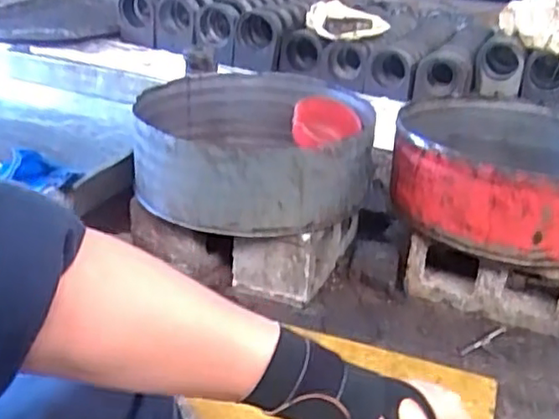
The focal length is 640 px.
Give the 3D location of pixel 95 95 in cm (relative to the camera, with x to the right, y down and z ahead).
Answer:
(-63.1, -39.5, 227.8)

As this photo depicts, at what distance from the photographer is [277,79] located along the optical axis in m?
1.795

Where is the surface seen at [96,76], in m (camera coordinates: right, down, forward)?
(-0.623, -0.458, 2.256)

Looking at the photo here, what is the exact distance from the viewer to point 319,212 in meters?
1.331

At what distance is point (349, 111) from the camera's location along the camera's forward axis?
165.0 centimetres

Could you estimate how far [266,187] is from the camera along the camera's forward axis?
4.145 feet

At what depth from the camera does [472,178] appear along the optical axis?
1.214m

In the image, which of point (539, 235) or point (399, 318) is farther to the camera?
point (399, 318)

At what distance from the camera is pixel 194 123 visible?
5.660 ft

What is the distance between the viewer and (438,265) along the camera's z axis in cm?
150.3

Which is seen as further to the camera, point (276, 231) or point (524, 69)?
point (524, 69)

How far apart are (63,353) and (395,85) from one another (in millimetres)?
2629

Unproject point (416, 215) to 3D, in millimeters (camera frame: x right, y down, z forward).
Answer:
(286, 13, 1323)

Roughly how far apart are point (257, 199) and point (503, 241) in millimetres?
495

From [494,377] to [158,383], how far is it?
3.207 feet

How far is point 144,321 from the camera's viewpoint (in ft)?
1.185

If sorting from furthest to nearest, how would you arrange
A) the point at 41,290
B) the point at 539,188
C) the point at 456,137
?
the point at 456,137, the point at 539,188, the point at 41,290

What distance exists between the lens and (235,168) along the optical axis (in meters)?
1.255

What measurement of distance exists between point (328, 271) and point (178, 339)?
115.2 centimetres

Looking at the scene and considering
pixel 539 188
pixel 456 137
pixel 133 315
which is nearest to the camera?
pixel 133 315

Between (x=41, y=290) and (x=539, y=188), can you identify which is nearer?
(x=41, y=290)

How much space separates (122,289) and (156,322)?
0.085 feet

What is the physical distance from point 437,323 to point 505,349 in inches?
5.96
